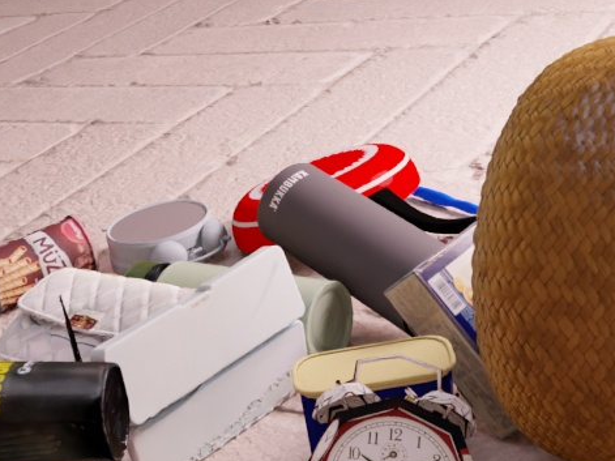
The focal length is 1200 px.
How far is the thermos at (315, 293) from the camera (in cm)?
110.9
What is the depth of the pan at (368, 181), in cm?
122.5
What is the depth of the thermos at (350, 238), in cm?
107.2
